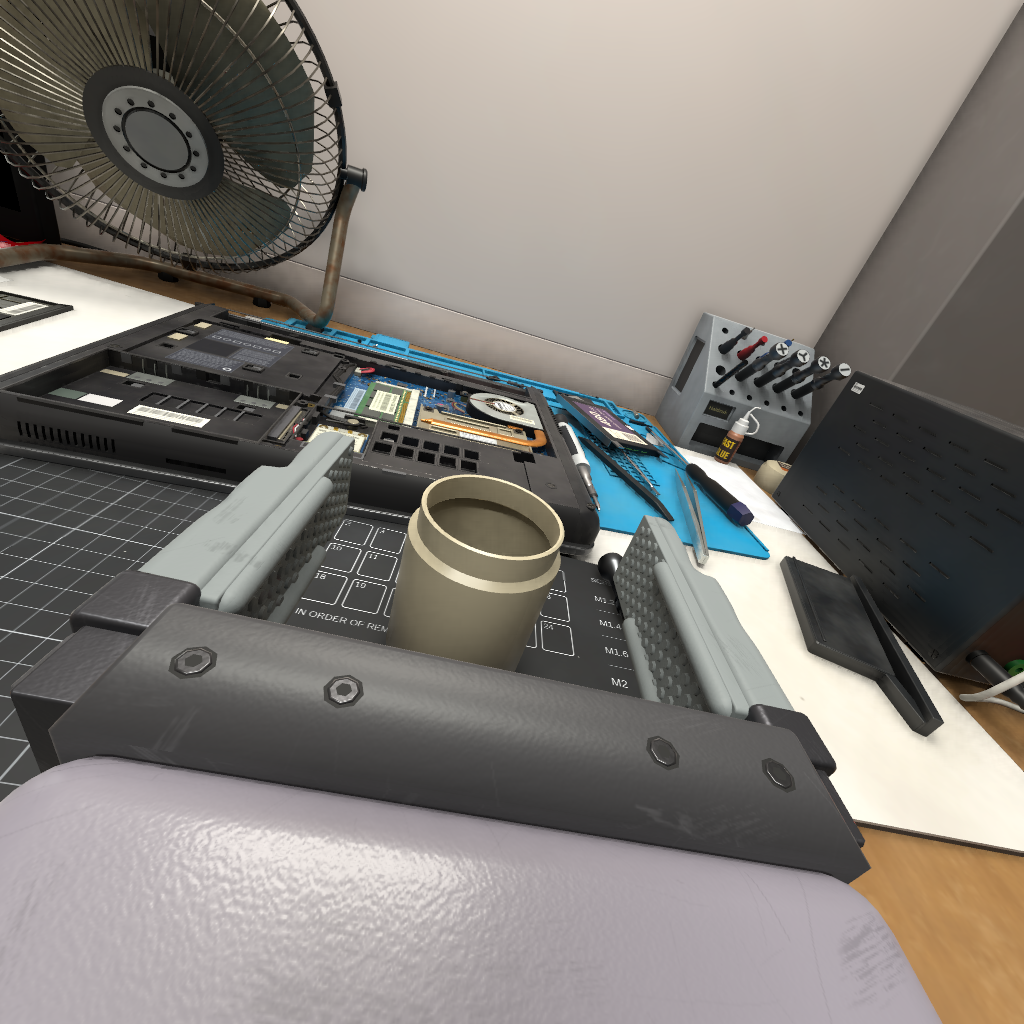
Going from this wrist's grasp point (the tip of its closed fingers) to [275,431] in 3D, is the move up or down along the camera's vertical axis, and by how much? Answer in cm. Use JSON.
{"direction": "up", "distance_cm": 4.3}

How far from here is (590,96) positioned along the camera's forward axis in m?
0.452

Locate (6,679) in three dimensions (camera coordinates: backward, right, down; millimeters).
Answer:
(-133, -147, 49)

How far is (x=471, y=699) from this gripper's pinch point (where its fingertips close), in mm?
95

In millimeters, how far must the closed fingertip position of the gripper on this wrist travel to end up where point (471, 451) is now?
141

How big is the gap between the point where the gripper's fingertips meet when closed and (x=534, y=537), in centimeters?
3.1

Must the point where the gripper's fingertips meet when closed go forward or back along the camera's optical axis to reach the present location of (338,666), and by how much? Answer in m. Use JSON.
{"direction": "back", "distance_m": 0.094}

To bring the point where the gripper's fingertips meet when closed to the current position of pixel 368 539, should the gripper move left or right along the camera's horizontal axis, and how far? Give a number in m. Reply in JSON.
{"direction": "left", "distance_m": 0.066}

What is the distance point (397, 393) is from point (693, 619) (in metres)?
0.285

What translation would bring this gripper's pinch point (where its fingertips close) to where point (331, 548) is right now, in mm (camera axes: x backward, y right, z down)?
(-64, -80, 17)

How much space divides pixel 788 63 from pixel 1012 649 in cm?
53.5

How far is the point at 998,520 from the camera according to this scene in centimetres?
26.4

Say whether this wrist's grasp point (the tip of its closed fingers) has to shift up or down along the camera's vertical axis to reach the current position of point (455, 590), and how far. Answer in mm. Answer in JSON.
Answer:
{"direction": "down", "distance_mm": 23}

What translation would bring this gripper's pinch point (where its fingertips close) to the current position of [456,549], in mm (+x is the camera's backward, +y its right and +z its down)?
(19, -11, 11)

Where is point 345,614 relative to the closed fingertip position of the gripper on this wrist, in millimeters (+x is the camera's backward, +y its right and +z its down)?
(-34, -62, 41)

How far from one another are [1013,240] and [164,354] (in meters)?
0.656

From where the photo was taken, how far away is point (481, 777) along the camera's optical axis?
2.08 inches

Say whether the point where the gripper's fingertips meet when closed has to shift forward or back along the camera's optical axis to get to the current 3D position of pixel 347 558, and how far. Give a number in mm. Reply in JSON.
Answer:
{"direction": "forward", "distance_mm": 61}

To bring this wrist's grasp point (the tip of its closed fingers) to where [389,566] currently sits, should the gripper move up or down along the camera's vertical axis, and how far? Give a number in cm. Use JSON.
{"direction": "down", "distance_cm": 2.6}

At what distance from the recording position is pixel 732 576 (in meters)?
0.309
